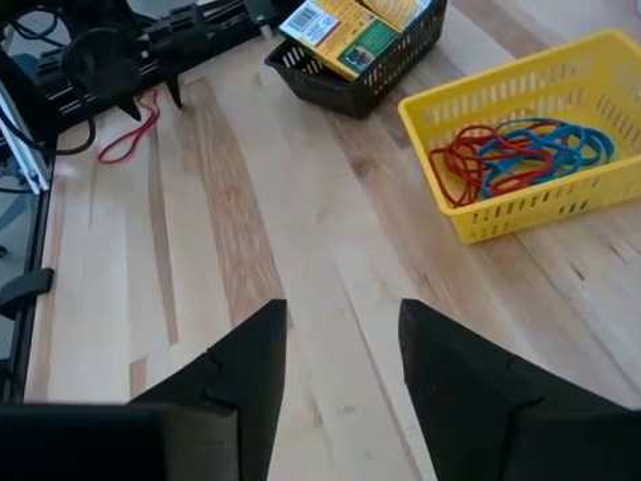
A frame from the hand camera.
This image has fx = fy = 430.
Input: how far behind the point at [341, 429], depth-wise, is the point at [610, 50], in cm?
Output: 4.1
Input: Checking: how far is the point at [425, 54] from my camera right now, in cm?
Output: 42.8
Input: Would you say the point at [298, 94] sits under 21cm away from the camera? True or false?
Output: false
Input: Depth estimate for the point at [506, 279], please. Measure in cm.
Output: 28.4
